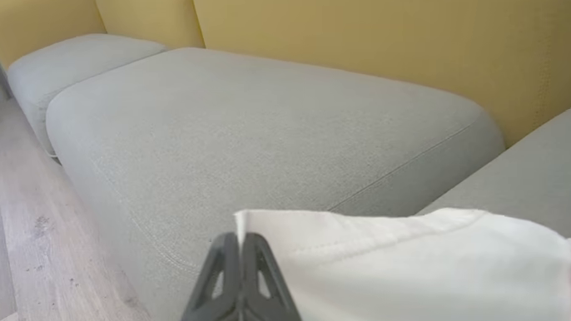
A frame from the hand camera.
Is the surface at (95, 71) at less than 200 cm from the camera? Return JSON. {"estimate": true}
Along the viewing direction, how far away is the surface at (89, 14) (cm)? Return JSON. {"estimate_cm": 222.6}
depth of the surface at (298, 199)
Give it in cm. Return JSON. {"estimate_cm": 48.8}
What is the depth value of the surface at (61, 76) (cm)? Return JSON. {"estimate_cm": 136.3}
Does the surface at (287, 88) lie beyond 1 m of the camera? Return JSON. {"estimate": false}
